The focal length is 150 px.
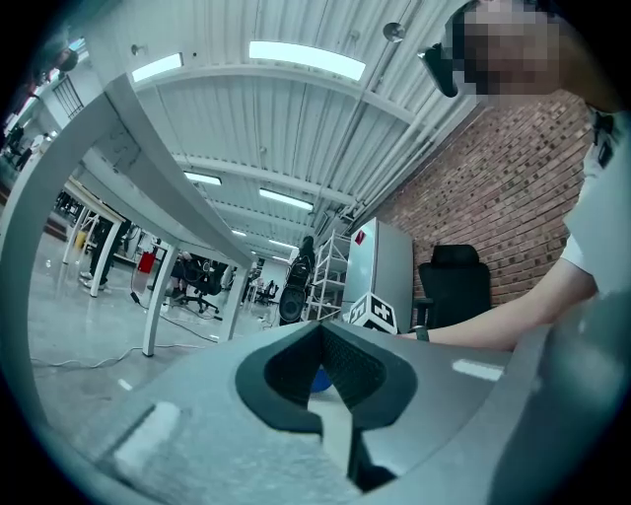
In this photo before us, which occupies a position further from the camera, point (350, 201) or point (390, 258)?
point (350, 201)

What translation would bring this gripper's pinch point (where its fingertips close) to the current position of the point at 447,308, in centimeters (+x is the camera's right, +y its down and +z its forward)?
(75.0, 29.7, 57.5)

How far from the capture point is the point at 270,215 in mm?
4350

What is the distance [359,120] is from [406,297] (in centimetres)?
223.0

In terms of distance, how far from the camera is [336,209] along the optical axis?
11.611 ft

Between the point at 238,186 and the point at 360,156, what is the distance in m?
2.976

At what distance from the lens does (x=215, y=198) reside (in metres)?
3.991

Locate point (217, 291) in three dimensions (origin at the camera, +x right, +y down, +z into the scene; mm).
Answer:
(-1646, 696, 2123)

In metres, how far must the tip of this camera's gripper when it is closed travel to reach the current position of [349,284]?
1.481

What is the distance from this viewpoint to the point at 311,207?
3035 mm

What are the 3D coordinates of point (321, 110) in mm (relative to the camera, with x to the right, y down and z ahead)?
(48, -1830, 1561)

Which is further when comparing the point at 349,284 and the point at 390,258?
the point at 349,284

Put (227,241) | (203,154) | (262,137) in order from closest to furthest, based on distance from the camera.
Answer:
(227,241)
(262,137)
(203,154)

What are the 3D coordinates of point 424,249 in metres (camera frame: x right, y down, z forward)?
(1.086, 0.001, 1.343)

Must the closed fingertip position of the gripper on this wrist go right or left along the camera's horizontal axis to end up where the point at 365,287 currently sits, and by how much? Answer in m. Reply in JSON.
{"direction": "right", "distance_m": 0.396}

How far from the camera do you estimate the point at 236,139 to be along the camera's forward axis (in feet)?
6.909

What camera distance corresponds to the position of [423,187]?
1515 mm

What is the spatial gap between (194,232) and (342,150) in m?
2.465

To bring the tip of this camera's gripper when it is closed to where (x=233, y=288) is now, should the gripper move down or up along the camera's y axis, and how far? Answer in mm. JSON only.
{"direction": "down", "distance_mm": 131}

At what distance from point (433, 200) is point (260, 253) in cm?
457.5

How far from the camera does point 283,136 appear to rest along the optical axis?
6.610 ft

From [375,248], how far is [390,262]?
213 millimetres

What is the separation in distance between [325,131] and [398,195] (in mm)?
1436

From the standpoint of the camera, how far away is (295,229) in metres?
4.414

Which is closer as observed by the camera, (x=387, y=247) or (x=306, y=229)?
(x=387, y=247)

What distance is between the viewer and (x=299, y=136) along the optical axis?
198.0 centimetres

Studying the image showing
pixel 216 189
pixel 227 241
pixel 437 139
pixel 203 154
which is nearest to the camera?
pixel 227 241
